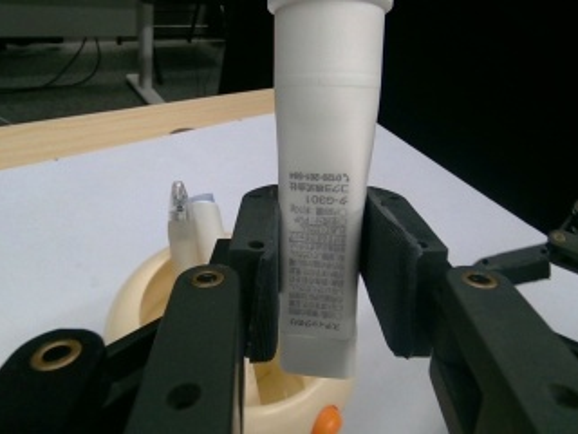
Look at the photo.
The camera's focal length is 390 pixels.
Checking: how far is the white tube located at (322, 181) from my camera right now? 9.6 centimeters
What's the camera depth reading for the spot at pixel (326, 292)? 10.4 centimeters
Who's closer to the camera, the spot at pixel (93, 188) or the spot at pixel (56, 31)? The spot at pixel (93, 188)
How far is the spot at pixel (13, 93) from me, looking through this camera? 144.9 centimeters
Does the spot at pixel (430, 103) fall at a range of less than 100 centimeters from the camera? Yes
Estimate depth: the spot at pixel (459, 160). 74.7 centimeters
Less than 200 centimeters between the lens and the spot at pixel (73, 28)? Yes
